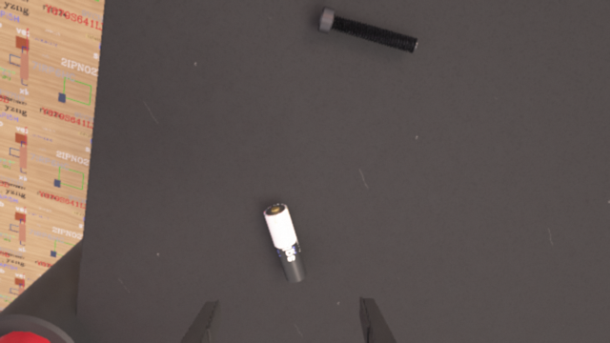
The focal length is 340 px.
the battery approach depth from fingertips - 0.10 m
horizontal and vertical fingertip correction for the bolt - 0.05 m right, then 0.13 m up
TCP approach distance the bolt - 0.10 m
forward reach from the gripper tips to the spot at (x=264, y=293) - 0.12 m
gripper lateral delta to the spot at (x=608, y=165) - 0.24 m right
the spot at (x=129, y=282) left or right of hand - Left
TCP approach distance the spot at (x=608, y=165) - 0.11 m
